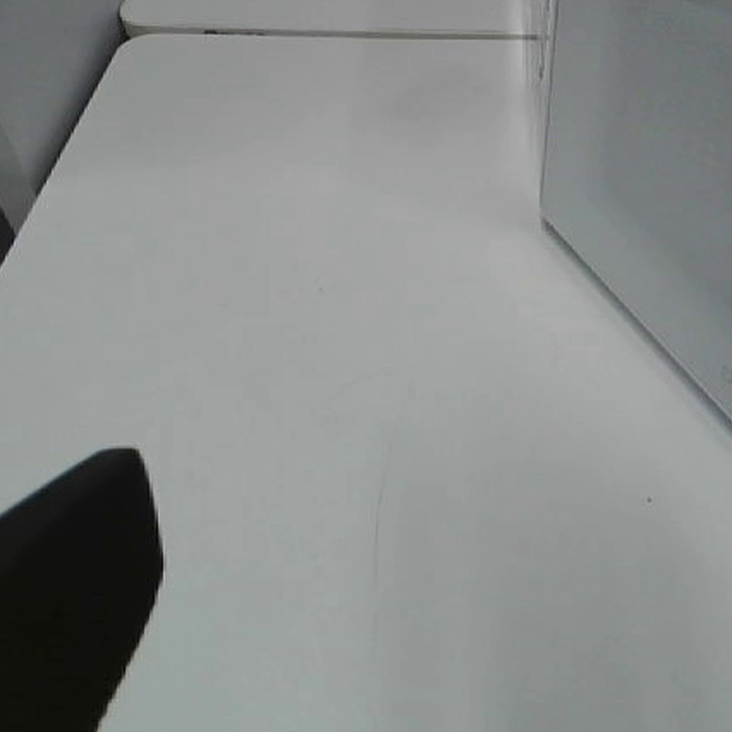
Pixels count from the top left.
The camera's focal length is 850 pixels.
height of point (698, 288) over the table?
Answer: 0.066m.
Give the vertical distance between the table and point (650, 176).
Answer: 0.103m.
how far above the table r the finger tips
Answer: 0.268m.
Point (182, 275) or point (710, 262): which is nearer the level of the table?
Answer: Point (182, 275).
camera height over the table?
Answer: 0.379m.
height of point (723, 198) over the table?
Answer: 0.124m.
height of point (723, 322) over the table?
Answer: 0.060m.
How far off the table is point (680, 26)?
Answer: 0.185m.
